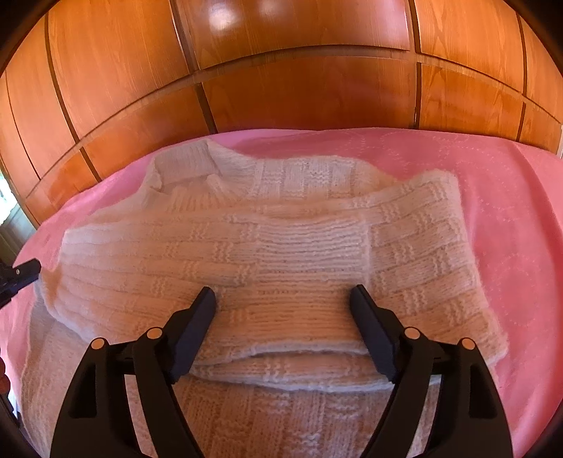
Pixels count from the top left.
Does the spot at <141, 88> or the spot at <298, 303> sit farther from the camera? the spot at <141, 88>
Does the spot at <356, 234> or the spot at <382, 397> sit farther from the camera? the spot at <356, 234>
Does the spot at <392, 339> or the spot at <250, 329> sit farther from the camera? the spot at <250, 329>
